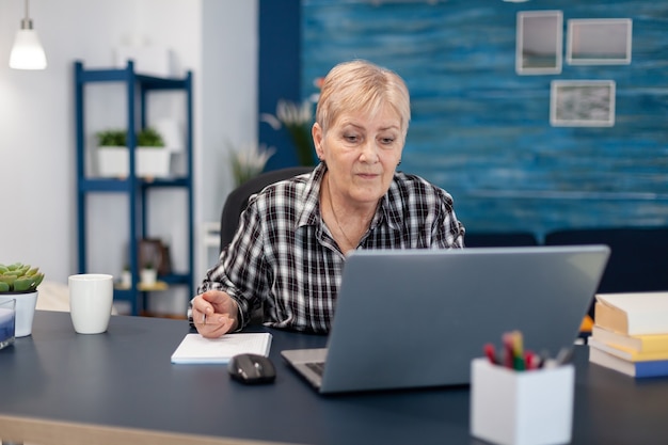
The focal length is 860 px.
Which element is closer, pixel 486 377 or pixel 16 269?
pixel 486 377

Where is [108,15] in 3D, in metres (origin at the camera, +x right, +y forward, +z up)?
(-1.20, 4.55, 1.10)

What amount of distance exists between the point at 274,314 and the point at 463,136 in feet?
9.90

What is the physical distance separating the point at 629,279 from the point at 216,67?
244 centimetres

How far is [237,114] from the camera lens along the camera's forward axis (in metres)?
4.98

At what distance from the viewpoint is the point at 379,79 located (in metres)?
1.69

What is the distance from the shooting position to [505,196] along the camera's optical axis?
4617mm

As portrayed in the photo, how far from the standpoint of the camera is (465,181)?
467cm

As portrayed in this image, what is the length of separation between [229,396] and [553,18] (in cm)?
379

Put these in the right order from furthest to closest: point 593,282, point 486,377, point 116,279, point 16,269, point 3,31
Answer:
point 116,279 > point 3,31 > point 16,269 > point 593,282 > point 486,377

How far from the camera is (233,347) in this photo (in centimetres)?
148

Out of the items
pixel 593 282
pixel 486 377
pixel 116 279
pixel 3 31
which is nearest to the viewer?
pixel 486 377

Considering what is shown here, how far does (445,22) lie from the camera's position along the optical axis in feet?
15.3

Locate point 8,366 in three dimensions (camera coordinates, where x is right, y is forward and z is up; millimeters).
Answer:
(-517, 1357, -228)

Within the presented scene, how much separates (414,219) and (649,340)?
64 cm

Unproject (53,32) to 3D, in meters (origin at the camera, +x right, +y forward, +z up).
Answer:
(-1.37, 4.19, 0.93)

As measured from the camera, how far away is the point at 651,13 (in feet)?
14.4

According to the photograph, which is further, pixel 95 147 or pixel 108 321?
pixel 95 147

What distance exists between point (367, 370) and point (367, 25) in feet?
12.7

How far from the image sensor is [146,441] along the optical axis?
1043mm

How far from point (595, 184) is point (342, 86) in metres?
3.12

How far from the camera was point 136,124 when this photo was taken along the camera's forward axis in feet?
14.8

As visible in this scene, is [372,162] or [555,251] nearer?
[555,251]
